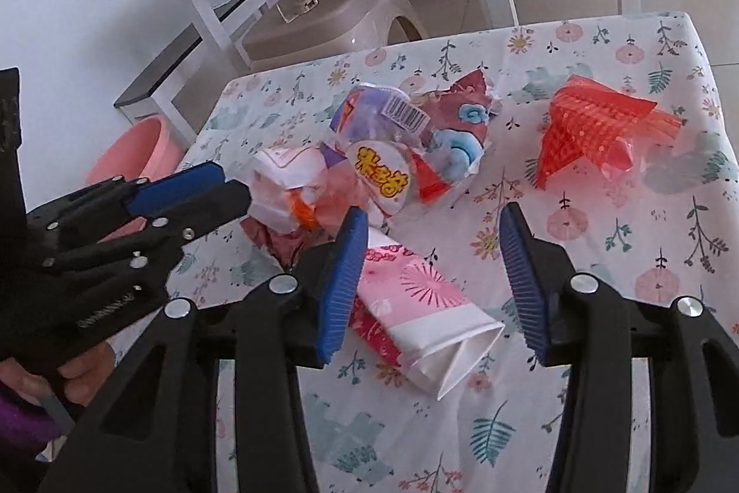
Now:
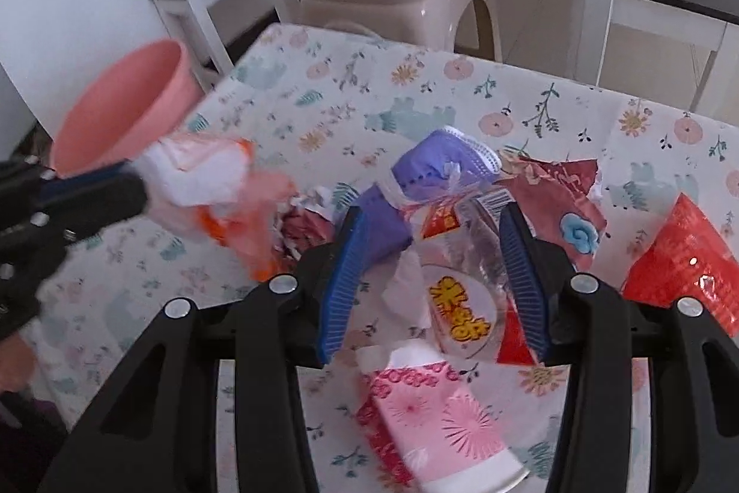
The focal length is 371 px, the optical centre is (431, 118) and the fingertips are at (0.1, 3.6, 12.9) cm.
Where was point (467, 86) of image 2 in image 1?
[385, 66]
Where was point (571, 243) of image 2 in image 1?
[466, 121]
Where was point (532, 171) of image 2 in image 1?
[435, 95]
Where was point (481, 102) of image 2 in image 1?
[397, 73]
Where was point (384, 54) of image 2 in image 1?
[319, 68]
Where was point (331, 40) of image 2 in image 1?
[278, 74]
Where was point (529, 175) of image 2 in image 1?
[433, 98]
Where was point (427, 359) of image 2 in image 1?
[382, 241]
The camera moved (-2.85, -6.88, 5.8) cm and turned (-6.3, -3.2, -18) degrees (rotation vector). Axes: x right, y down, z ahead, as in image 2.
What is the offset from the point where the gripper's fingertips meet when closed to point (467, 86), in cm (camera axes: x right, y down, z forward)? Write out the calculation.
Same point in image 1: (385, 66)
Lens distortion: small
Corrected for the turn = (385, 66) rotated by (6.3, 3.2, 18) degrees = (430, 16)
Parallax in y = 16 - 86 = -70 px
Pixels from centre = 16 - 118 = -102 px
Depth = (focal length * move down - pixels from centre * move ahead) / parallax = (371 * (-6.88) - (-102) * 5.8) / (-70) = (-2552.48 - (-591.6)) / (-70) = -1960.88 / (-70) = 28.0 cm
Right of the camera = (x - centre x) * depth / focal length = (467 - 431) * 28.0 / 371 = 2.7 cm
Down from the camera = (y - centre y) * depth / focal length = (86 - 118) * 28.0 / 371 = -2.4 cm
Offset = (right, down, depth) - fingertips = (2.7, -2.4, 28.0) - (0.1, 3.6, 12.9) = (2.6, -6.0, 15.1) cm
Would closing now pinch that exact spot? no
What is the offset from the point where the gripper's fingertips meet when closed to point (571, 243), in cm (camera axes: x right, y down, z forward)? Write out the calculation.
Same point in image 1: (466, 121)
Lens distortion: too large to triangulate
Depth by eye ~ 15.1 cm
Right of the camera ~ 6.2 cm
Down from the camera ~ 5.6 cm
Offset = (right, down, depth) - fingertips = (6.2, 5.6, 15.1) - (0.1, 3.6, 12.9) = (6.1, 2.0, 2.2) cm
Would closing now pinch that exact spot? no
